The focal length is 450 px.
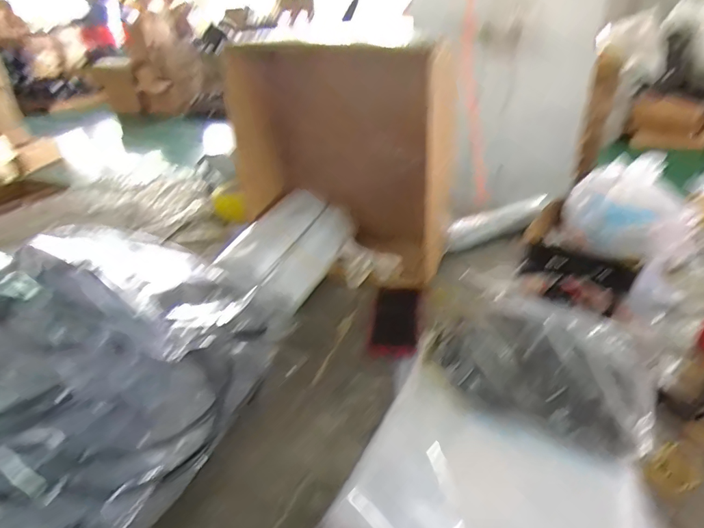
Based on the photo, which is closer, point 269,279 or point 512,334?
point 512,334

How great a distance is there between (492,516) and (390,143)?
2.638ft

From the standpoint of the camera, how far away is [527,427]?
1.610ft

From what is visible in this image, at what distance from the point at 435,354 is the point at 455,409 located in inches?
3.43

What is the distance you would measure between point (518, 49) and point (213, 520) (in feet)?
4.887

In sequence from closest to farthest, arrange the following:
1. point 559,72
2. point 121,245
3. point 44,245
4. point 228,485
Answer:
point 228,485
point 44,245
point 121,245
point 559,72

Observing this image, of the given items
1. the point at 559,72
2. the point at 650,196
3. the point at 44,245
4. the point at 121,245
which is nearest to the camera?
the point at 44,245

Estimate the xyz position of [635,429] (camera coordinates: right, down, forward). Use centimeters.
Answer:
(30.0, 17.5, 45.4)

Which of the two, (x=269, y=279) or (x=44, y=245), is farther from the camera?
(x=269, y=279)

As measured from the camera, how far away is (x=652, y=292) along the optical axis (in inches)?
27.13

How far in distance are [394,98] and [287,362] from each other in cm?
63.8

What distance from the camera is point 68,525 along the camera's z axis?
39.7cm

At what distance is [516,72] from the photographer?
1.446 meters

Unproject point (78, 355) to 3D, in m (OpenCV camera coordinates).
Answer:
(-0.272, 0.092, 0.466)

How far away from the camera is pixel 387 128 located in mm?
1016

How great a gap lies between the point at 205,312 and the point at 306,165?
55.1 centimetres

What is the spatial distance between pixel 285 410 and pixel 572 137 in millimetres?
1419

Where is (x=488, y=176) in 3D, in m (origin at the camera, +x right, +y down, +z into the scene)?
(0.499, -0.316, 1.593)

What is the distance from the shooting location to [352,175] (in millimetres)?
1063

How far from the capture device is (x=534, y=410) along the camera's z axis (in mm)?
497

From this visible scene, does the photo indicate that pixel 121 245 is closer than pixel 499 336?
No

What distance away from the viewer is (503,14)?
1.361 m

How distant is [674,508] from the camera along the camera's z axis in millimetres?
419
